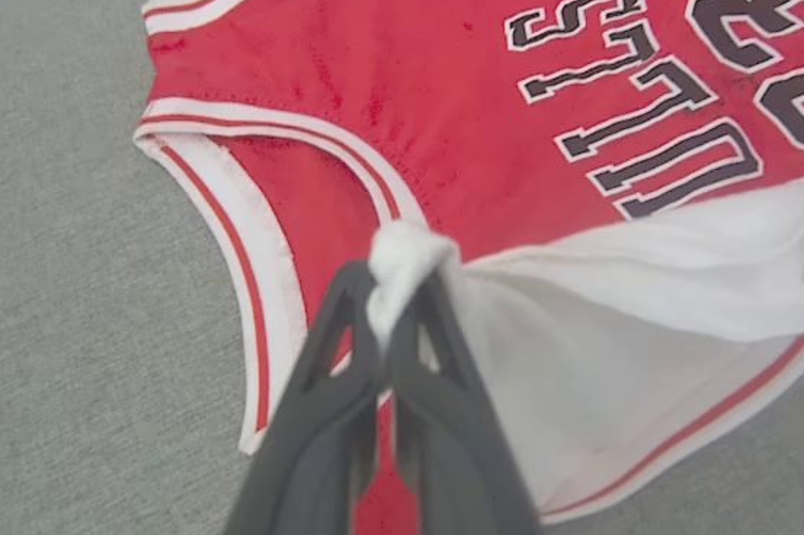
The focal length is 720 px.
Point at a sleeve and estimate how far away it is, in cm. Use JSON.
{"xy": [295, 189], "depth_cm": 27.0}
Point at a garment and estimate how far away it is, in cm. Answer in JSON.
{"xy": [612, 63], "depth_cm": 29.6}
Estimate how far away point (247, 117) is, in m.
0.290
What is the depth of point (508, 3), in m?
0.323
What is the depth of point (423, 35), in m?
0.314
